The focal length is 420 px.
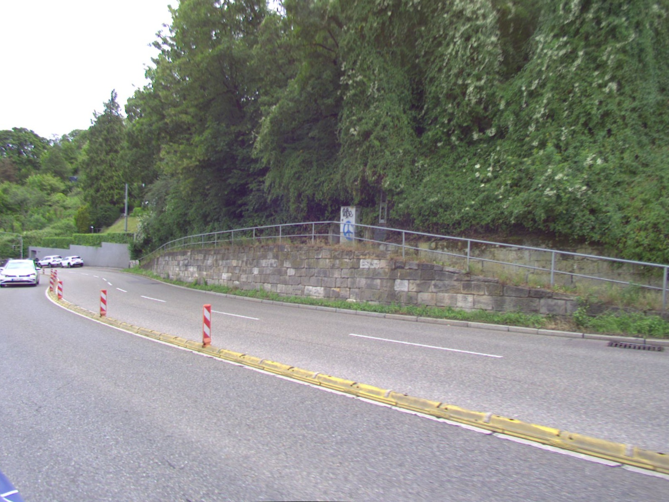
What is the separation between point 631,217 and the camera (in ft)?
33.7

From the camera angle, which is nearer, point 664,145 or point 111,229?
point 664,145

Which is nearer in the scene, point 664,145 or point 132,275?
point 664,145

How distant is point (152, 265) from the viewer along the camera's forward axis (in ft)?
110

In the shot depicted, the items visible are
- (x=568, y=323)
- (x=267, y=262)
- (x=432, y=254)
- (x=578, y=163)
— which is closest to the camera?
(x=568, y=323)

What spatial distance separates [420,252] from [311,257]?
3740mm

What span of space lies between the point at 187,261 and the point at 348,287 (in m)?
13.5

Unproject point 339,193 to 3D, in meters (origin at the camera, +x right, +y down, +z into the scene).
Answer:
(0.17, -2.16, 16.10)

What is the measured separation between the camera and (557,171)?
10.5m

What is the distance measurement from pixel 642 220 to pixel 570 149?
2.47m

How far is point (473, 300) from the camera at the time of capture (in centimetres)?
1073

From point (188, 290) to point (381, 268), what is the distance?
1287 centimetres

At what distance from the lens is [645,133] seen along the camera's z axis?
11638 millimetres

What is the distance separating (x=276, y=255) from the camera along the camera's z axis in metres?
16.2

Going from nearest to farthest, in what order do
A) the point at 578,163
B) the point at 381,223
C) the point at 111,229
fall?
the point at 578,163 → the point at 381,223 → the point at 111,229

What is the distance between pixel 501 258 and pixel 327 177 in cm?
720

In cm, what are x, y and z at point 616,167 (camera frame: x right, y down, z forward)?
(690, -200, 1077)

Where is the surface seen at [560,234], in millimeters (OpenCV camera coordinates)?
(5720, -415, 11025)

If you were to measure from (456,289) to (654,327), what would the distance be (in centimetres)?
396

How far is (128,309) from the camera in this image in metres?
12.6

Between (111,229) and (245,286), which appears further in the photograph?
(111,229)

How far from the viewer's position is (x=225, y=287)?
19.0 metres

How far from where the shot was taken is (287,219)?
1834 centimetres
